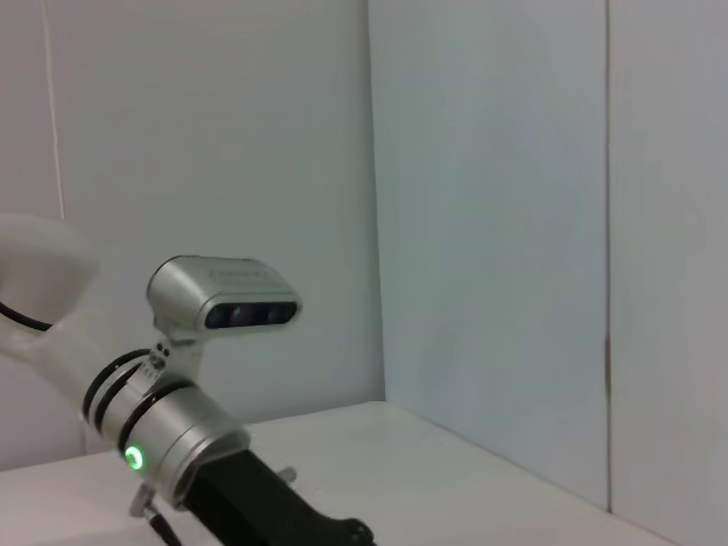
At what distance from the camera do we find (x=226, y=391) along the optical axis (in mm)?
812

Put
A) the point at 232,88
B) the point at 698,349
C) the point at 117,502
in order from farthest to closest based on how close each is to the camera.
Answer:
the point at 232,88
the point at 117,502
the point at 698,349

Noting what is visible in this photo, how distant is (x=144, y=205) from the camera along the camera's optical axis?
74.8 cm

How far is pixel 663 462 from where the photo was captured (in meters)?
0.545

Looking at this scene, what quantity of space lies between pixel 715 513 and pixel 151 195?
0.592 m

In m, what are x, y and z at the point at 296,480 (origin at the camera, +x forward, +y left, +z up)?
(0.670, 0.063, -0.196)

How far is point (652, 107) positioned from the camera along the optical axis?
0.519 m

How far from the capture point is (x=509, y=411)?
2.286 feet

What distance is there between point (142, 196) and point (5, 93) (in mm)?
155

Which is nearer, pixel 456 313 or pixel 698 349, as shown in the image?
pixel 698 349

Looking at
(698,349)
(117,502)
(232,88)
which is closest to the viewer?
(698,349)

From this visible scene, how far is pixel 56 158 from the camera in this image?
70.4cm

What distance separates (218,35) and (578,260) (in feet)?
1.469

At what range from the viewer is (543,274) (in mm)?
636

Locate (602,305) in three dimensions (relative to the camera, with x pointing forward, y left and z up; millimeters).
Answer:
(579, -196, -26)

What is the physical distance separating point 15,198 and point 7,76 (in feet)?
0.377

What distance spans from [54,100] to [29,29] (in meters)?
0.068

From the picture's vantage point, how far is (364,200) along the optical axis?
0.865 metres

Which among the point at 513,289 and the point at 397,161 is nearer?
the point at 513,289

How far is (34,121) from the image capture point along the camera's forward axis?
2.270 ft

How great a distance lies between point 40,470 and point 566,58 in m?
0.620

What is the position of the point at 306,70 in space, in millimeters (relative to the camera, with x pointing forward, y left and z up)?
(814, 66, 232)
